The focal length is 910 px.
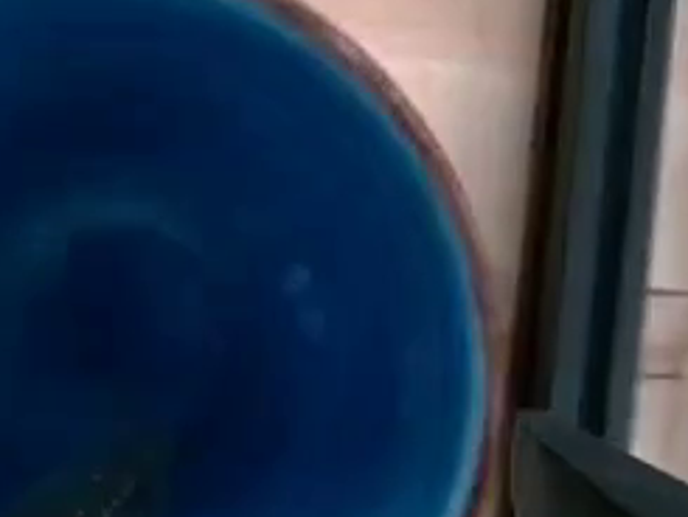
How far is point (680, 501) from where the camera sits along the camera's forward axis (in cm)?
8.3

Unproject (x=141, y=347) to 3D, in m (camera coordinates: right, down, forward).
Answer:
(-0.040, 0.017, 0.175)

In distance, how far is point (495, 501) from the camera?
202 mm

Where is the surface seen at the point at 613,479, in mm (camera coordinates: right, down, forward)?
(25, 21, 88)

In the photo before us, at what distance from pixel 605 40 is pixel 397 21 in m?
0.044

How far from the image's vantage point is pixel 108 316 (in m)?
0.174

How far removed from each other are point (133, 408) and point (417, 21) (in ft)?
0.342

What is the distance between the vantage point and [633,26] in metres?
0.200

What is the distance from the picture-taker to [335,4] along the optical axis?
0.662 ft

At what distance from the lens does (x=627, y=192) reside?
19.6 centimetres

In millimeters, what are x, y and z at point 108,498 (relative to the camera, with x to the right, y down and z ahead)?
(-21, 21, 77)

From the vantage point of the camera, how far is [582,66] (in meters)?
0.197

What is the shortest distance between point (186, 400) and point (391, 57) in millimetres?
87

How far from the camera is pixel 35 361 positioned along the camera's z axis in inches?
6.69

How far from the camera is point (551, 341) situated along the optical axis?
19.3cm
